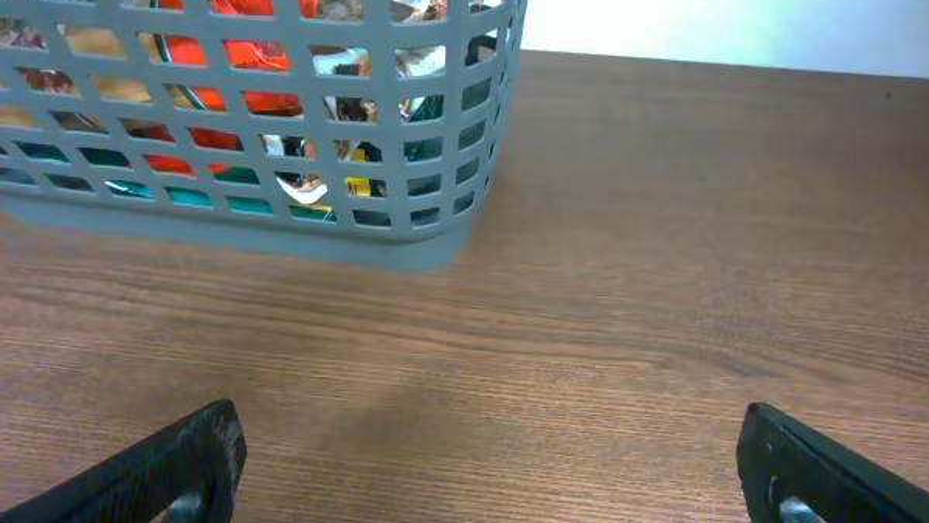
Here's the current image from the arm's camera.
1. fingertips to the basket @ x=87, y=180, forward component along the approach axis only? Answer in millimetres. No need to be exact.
204 millimetres.
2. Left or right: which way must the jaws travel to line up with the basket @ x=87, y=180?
Left.
